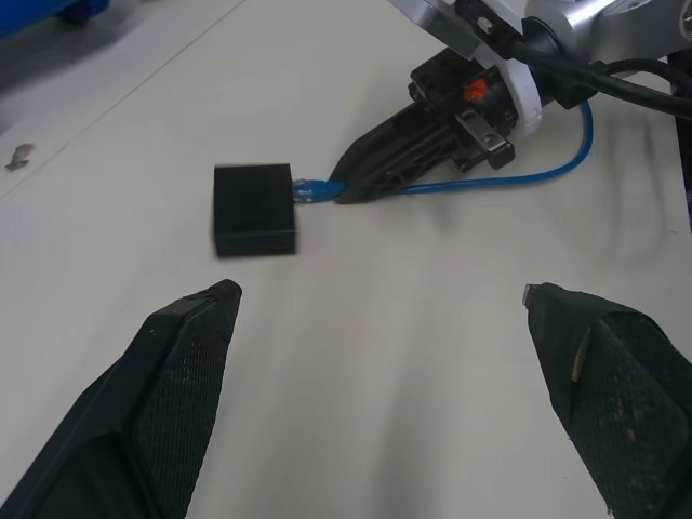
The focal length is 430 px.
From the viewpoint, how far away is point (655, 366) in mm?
62

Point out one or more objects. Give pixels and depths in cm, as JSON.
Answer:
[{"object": "box", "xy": [252, 208], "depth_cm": 23.7}]

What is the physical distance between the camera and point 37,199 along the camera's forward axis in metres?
0.25

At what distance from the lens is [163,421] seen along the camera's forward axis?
0.212ft

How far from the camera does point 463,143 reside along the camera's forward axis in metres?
0.23

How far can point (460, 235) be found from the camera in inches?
9.72

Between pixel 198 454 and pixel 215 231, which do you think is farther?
pixel 215 231

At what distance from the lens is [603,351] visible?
7.0cm

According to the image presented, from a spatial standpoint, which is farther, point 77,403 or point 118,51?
point 118,51

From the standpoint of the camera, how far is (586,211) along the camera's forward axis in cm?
26.9

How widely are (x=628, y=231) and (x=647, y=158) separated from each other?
85 millimetres

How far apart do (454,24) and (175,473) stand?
218mm

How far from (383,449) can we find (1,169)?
0.28m

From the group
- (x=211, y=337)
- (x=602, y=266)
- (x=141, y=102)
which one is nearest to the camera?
(x=211, y=337)

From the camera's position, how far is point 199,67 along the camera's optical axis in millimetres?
347

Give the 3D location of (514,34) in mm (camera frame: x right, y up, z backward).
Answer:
(76, 103, -190)

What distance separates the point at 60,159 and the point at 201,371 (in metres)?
0.26

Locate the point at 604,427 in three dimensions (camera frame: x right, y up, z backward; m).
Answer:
(0.043, -0.028, -0.070)
